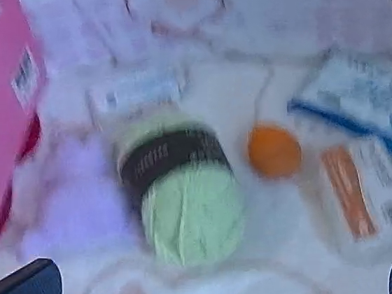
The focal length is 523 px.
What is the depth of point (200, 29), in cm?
46.9
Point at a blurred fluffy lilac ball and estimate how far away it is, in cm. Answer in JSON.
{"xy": [77, 193], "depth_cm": 41.4}
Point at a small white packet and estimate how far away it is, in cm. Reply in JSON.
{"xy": [136, 89], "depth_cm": 45.7}
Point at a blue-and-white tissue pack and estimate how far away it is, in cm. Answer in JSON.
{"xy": [374, 102], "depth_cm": 42.1}
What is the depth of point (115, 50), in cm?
49.2
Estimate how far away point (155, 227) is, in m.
0.333
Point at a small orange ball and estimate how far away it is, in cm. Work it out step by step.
Pixel: (273, 151)
Edges: (246, 151), (301, 151)
Apparent size = 301 - 246 = 55 px
Actual size ≈ 4.3 cm
Distance = focal length × actual size / apparent size = 523 × 4.3 / 55 = 40.9 cm
